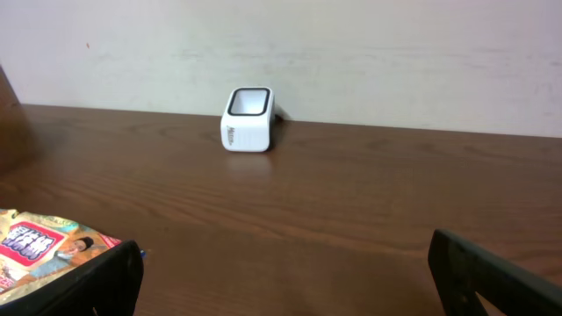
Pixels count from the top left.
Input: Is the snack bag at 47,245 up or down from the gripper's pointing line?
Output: It's down.
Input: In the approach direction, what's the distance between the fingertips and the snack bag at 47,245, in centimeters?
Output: Roughly 15.5 cm.
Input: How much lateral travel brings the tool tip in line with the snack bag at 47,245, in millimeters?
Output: Probably 241 mm left.
